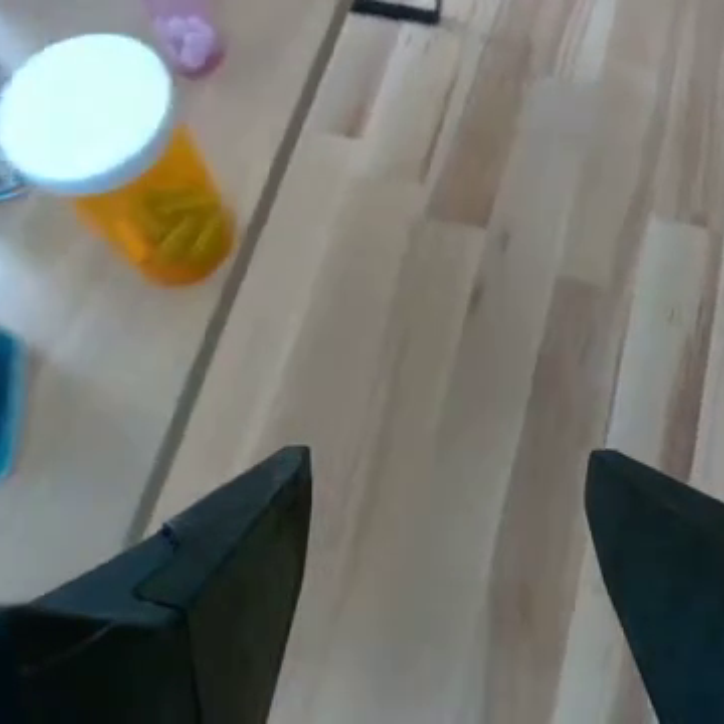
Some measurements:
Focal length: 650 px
- Would the jaws have to travel up or down in the wrist-cam image to be aimed directly at the white-capped orange bottle at [127, 163]?
= up
- What lateral offset separates the white-capped orange bottle at [127, 163] from the gripper's fingertips in cm? No need to be exact.
= left: 8
- Looking down the gripper's axis, how far ahead of the tips is the white-capped orange bottle at [127, 163] in cm? No need to be exact.
= 7
